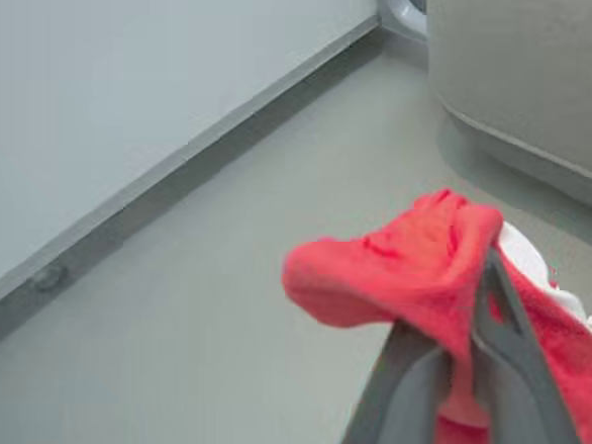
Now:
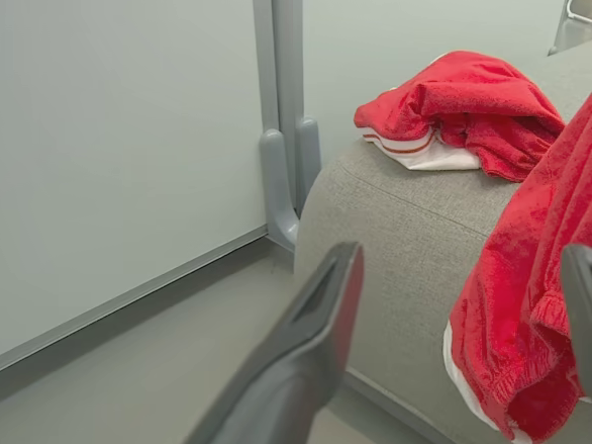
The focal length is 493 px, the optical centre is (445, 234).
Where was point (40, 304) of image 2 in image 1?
[189, 108]
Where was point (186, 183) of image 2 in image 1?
out of view
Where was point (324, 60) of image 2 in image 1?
out of view
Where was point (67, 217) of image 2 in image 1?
[190, 11]
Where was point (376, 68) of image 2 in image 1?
out of view
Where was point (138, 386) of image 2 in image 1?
[293, 182]
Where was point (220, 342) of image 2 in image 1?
[356, 136]
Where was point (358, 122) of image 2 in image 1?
out of view
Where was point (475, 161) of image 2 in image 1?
out of view
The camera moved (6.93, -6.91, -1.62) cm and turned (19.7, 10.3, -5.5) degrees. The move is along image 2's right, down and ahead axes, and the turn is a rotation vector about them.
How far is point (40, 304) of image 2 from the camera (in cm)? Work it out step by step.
Match in image 1: (189, 108)
Lens distortion: too large to triangulate
Depth ≈ 54.7 cm
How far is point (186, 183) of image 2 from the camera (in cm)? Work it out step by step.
Match in image 1: out of view, so can't triangulate
Depth ≈ 64.3 cm
